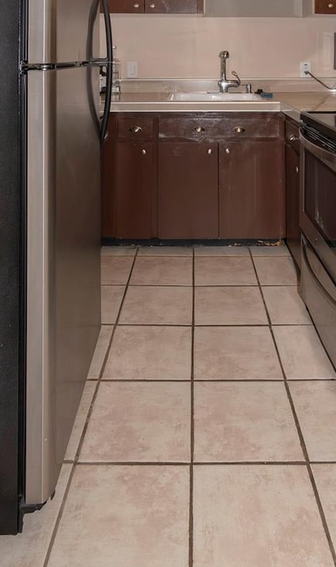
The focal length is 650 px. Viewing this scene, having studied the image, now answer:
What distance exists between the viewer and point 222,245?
4247 millimetres

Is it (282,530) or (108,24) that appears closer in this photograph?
(282,530)

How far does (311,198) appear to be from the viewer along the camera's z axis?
9.01 feet

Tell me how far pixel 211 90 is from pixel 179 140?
2.57ft

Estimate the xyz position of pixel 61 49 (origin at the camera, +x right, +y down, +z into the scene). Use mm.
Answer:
(-260, -571, 1570)

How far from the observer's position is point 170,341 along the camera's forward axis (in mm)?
2733

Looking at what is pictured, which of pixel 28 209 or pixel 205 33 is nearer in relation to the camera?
pixel 28 209

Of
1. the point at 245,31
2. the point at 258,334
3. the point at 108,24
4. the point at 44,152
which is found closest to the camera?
the point at 44,152

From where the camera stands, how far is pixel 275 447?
194 cm

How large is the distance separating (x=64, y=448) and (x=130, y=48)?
3444mm

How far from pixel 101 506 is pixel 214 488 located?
0.29 m

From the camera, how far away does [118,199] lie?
4.11 metres

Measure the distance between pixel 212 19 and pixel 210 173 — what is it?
49.2 inches

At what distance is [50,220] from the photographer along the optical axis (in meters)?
1.55

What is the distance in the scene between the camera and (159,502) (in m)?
1.71

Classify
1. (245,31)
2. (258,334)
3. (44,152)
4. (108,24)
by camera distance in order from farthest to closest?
(245,31) → (258,334) → (108,24) → (44,152)

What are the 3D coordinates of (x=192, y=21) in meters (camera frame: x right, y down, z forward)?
(0.17, -1.85, 4.49)

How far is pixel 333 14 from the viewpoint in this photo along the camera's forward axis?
4.35 metres

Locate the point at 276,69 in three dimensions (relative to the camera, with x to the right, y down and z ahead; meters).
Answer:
(0.77, -1.53, 4.54)

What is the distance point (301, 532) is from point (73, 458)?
0.69 meters

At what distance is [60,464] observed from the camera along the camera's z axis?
177 cm

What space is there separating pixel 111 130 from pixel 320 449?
8.76 feet

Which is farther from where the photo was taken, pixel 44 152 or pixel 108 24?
pixel 108 24
